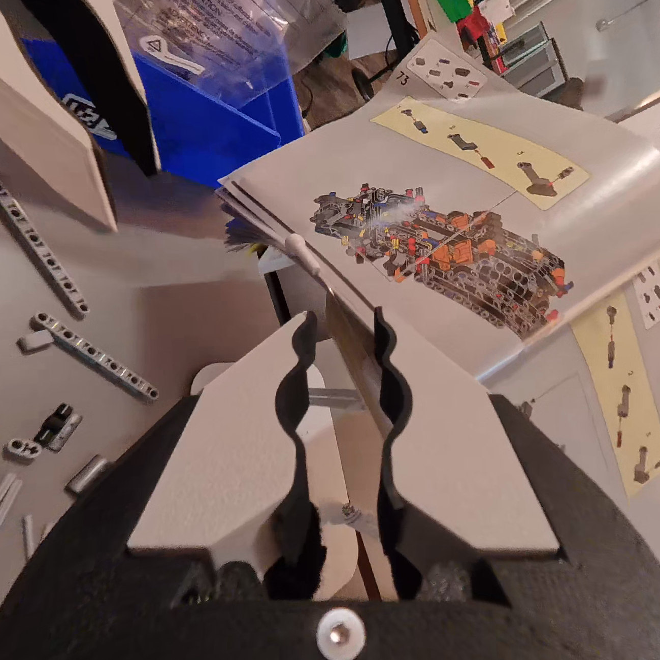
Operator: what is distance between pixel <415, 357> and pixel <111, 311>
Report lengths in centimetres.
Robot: About 25.5 cm.
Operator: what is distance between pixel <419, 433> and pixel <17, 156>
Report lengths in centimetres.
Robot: About 10.7 cm.
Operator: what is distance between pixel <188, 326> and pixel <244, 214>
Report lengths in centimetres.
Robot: About 12.5 cm.
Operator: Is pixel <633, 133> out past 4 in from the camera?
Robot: Yes.
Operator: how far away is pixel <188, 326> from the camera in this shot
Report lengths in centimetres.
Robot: About 33.7 cm.
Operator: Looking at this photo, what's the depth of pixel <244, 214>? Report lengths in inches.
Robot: About 9.9 in.
